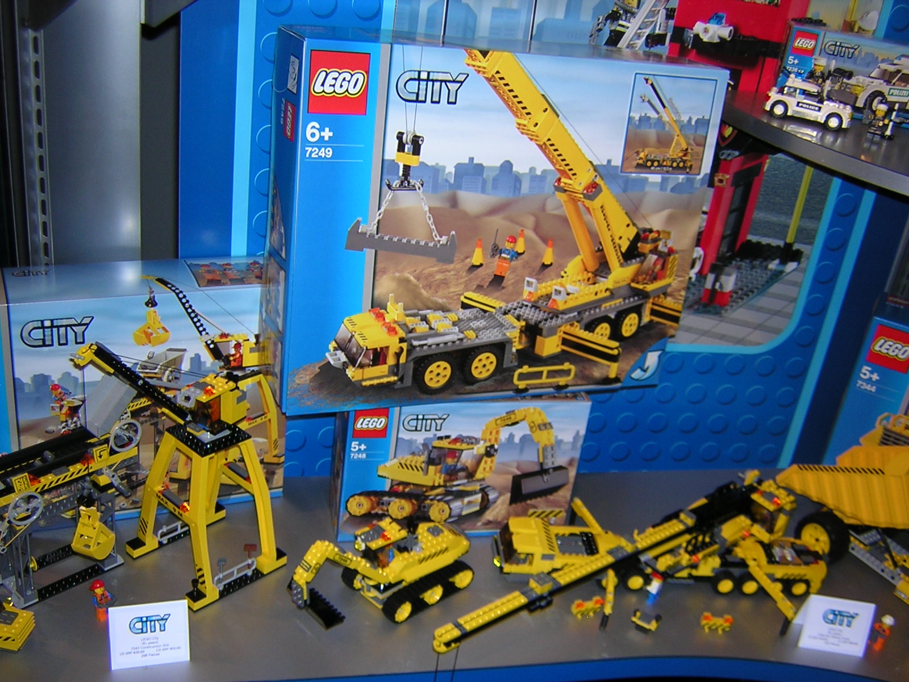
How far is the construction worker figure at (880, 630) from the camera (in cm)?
108.7
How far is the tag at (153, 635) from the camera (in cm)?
93.6
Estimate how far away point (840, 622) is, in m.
1.06
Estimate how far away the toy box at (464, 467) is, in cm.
117.0
